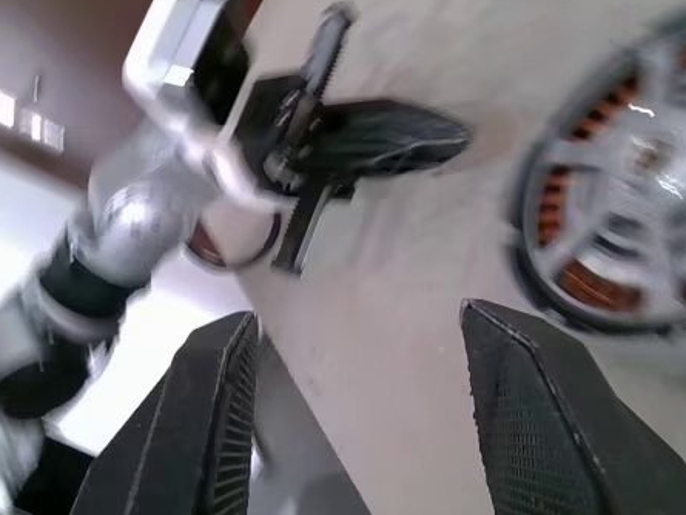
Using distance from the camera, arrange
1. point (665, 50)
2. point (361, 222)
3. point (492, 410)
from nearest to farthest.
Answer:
point (492, 410) < point (665, 50) < point (361, 222)

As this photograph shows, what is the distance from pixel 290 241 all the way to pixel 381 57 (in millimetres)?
162

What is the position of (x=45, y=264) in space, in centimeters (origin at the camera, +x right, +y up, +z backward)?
(-16.8, -0.4, -33.2)

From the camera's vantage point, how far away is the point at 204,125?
254 millimetres

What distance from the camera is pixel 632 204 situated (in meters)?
0.16

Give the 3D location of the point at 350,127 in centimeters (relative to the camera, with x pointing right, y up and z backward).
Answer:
(0.3, 5.5, -25.9)

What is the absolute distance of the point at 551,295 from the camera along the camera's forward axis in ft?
0.55

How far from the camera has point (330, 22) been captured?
0.27 metres

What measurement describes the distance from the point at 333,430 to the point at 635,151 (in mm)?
176

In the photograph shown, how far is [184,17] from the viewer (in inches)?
9.17

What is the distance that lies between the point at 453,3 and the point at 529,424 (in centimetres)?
30.5

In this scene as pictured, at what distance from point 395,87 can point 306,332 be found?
0.484ft

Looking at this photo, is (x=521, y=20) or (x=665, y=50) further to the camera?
(x=521, y=20)

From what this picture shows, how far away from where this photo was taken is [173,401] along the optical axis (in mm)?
69

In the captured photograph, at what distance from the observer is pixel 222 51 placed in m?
0.24

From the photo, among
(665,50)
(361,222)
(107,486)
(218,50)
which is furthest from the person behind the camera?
(361,222)

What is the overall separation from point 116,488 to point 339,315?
251 mm

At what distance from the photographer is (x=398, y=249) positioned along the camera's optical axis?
11.45 inches

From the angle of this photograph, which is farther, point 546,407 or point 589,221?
point 589,221

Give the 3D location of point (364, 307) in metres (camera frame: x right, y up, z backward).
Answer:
(0.010, -0.024, -0.295)

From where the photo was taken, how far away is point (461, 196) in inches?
10.49

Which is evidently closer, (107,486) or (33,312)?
(107,486)

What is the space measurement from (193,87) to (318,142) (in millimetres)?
59
